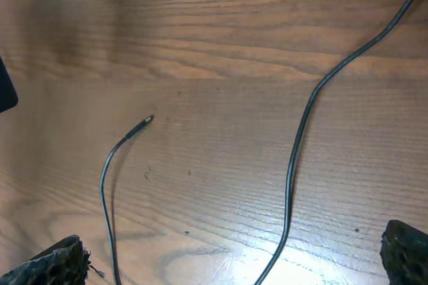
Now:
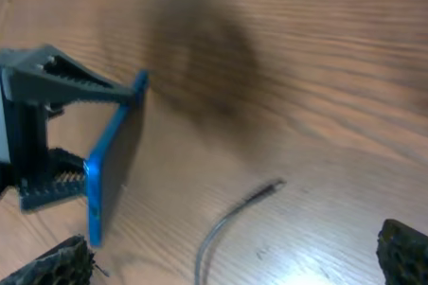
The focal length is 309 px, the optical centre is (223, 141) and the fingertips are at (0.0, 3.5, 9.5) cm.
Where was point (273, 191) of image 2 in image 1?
[146, 125]
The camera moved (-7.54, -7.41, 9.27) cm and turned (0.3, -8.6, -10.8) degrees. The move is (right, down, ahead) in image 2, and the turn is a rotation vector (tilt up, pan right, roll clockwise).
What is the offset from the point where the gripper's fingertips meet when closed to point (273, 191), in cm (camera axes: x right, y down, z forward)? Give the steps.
Same point in image 1: (146, 125)
Lens distortion: small
Without the rotation = (146, 125) rotated by (-0.3, 8.6, 10.8) degrees = (198, 117)
Parallax in x = 198 - 273 = -75 px
Pixels from centre = 198 - 223 = -25 px
Depth = (focal length * move right - pixels from centre * move ahead) / parallax = (309 * (-7.54) - (-25) * 9.27) / (-75) = (-2329.86 - (-231.75)) / (-75) = -2098.11 / (-75) = 28.0 cm
Right of the camera = (x - centre x) * depth / focal length = (273 - 223) * 28.0 / 309 = 4.5 cm
Down from the camera = (y - centre y) * depth / focal length = (191 - 141) * 28.0 / 309 = 4.5 cm
Offset = (right, down, depth) - fingertips = (4.5, 4.5, 28.0) - (0.0, 3.5, 9.5) = (4.5, 1.0, 18.5) cm
Between the fingers? no
